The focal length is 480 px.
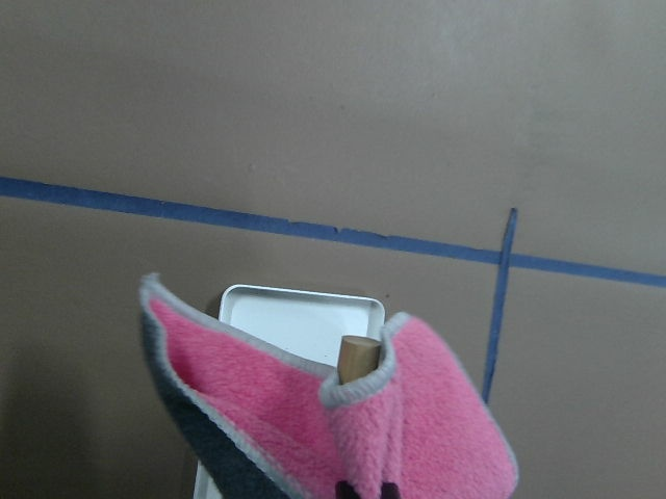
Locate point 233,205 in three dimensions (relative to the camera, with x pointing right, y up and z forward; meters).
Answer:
(-0.060, 0.028, 0.292)

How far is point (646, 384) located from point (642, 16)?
0.31m

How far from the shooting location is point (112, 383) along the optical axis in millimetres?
275

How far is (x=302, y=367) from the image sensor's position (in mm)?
202

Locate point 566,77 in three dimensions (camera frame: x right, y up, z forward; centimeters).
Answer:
(17.8, 13.4, 37.0)

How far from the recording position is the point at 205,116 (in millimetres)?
285

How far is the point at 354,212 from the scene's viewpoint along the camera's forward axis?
0.32 metres

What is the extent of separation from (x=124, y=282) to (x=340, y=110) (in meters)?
0.17

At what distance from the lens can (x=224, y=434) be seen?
0.562 ft

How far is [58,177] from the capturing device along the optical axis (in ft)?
0.86

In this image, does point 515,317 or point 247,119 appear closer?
point 247,119

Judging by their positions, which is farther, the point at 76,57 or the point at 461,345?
the point at 461,345

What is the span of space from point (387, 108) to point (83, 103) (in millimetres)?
183

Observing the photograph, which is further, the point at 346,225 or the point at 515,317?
the point at 515,317

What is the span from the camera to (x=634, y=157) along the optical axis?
1.301ft

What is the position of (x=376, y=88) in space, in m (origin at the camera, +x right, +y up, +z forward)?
(0.028, 0.108, 0.319)

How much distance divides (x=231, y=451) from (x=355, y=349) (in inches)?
2.32

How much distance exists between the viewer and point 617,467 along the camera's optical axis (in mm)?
407

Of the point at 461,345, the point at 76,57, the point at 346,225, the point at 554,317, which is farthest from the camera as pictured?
the point at 554,317

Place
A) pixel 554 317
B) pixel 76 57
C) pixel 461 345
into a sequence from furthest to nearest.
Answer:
pixel 554 317 → pixel 461 345 → pixel 76 57

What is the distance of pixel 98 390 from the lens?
27.2 centimetres

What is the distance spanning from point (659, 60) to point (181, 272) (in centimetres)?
41.6

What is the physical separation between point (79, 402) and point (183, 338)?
100 mm
